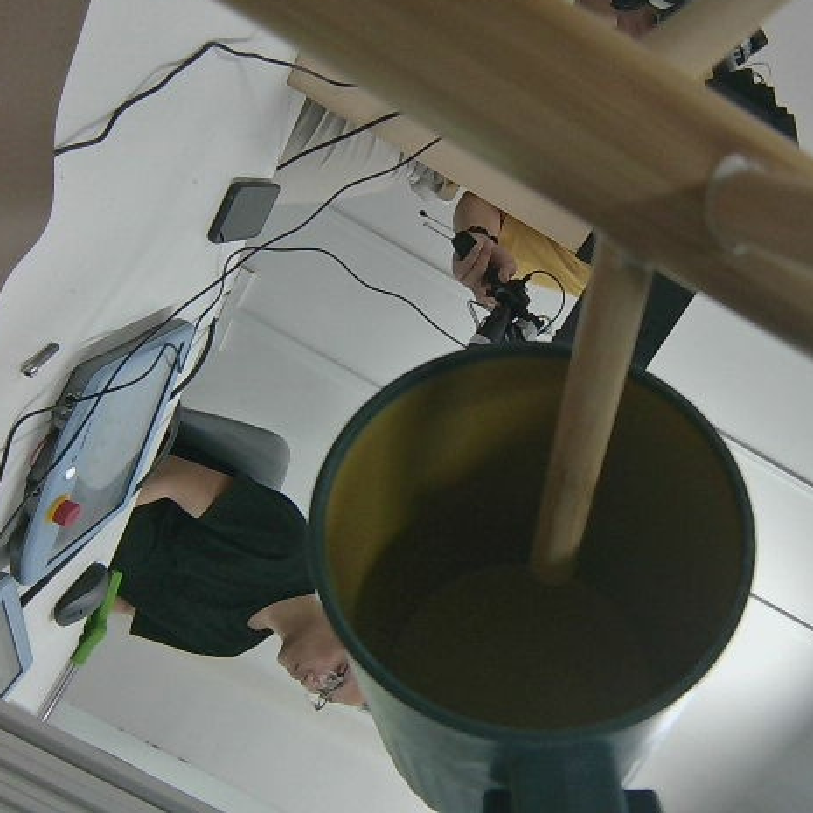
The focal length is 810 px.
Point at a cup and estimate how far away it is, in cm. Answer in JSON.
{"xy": [518, 691], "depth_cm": 17.8}
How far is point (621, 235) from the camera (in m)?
0.12
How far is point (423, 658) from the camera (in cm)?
18.4
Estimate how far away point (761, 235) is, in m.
0.10
